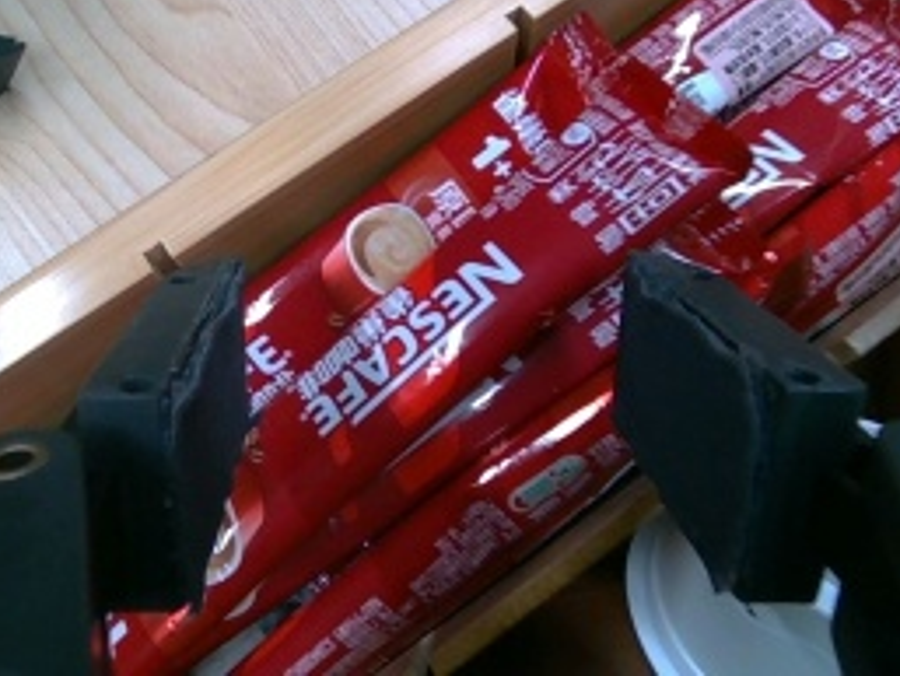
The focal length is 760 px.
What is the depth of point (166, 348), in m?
0.076
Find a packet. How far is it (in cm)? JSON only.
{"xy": [579, 159], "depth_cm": 11.7}
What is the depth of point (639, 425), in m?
0.088
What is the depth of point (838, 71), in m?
0.134
